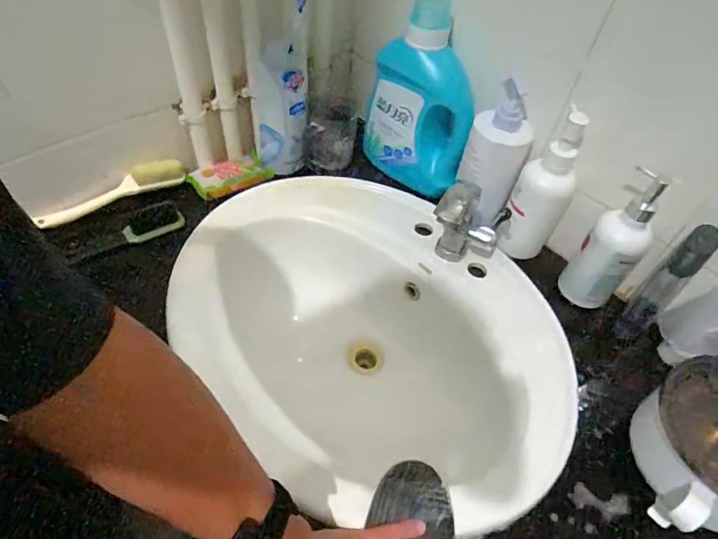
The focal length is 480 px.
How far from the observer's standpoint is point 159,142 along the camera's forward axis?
0.701 metres

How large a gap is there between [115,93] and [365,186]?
37.7 cm

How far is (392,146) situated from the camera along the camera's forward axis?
2.505 ft

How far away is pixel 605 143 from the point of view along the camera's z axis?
22.87 inches

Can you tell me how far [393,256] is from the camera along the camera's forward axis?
0.692 metres

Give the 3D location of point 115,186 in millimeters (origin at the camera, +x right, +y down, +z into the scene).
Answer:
(-351, -119, 686)

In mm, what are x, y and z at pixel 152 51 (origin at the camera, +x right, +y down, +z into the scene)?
(-280, -295, 646)

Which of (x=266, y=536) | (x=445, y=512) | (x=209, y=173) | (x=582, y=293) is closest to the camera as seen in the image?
(x=266, y=536)

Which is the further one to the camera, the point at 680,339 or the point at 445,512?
the point at 680,339

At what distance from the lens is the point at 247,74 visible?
71.3cm

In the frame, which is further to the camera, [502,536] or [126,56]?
[126,56]

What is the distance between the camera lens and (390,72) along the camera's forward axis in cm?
68.8

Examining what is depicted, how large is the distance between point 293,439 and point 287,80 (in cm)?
50.2

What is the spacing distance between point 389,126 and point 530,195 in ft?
0.816

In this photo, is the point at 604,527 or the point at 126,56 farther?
the point at 126,56

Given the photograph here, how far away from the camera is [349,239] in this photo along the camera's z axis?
707mm

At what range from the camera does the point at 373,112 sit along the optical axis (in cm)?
75.8

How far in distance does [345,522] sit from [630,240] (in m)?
0.450

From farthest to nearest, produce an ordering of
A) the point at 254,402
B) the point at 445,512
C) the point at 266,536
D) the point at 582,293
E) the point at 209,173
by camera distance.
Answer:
the point at 209,173
the point at 582,293
the point at 254,402
the point at 445,512
the point at 266,536

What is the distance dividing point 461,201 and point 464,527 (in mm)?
354

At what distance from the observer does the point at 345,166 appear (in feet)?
2.597

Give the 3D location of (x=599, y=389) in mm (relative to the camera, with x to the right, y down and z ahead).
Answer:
(308, 153, 611)

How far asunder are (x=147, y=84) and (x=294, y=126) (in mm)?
212
